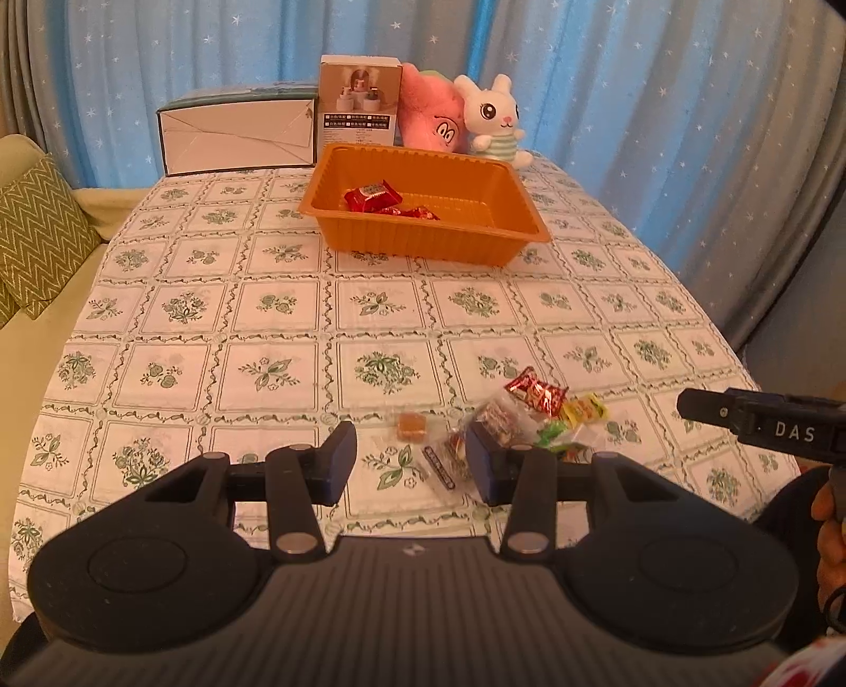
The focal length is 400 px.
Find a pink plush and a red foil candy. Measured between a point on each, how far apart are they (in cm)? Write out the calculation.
Pink plush: at (430, 115), depth ≈ 61.3 cm
Red foil candy: at (377, 196), depth ≈ 48.9 cm
Offset in the image plane ≈ 21.7 cm
Depth offset = 61.3 − 48.9 = 12.4 cm
Straight-line distance = √(offset in the image plane² + depth offset²) = √(21.7² + 12.4²) = 25.0 cm
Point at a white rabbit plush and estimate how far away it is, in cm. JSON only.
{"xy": [492, 115], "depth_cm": 59.2}
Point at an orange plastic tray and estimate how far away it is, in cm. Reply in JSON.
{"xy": [486, 211], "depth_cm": 55.4}
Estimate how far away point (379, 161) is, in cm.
52.7
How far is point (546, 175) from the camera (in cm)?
72.0
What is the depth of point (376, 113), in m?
0.583
